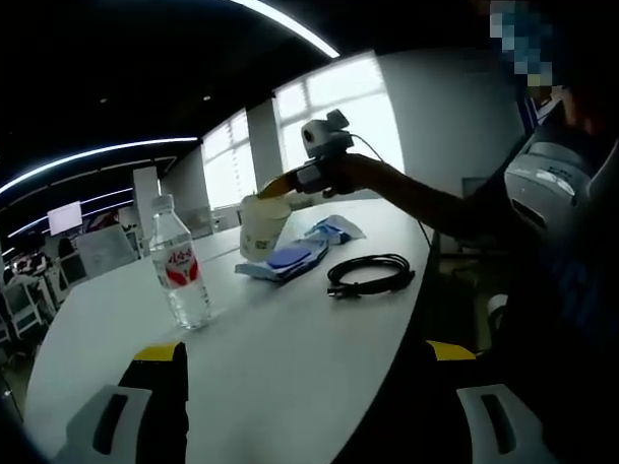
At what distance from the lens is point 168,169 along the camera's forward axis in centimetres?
543.4

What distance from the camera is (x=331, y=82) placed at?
8.102 feet

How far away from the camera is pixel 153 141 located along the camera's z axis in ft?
10.75

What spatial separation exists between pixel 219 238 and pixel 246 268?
2.445ft

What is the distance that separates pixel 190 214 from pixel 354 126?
2408 mm

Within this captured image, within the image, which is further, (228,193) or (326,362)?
(228,193)

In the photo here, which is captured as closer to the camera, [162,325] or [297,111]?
[162,325]

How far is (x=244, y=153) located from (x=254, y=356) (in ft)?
13.19

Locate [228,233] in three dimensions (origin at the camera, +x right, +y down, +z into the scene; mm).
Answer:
(-469, 2, 1185)

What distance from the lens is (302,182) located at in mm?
319

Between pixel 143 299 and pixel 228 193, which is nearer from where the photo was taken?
pixel 143 299

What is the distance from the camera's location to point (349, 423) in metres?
0.10

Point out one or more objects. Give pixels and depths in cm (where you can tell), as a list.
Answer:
- coiled black cable [369, 273]
- clear water bottle [178, 262]
- pale paper cup [260, 226]: 28.8 cm
- white table [283, 363]: 17.0 cm

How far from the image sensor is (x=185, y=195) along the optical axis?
16.708ft

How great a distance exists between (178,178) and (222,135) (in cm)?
228.9

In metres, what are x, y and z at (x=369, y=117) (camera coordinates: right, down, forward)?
(0.740, -1.447, 2.354)

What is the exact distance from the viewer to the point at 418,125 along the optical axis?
2.01 m

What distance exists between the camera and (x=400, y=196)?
0.35 meters
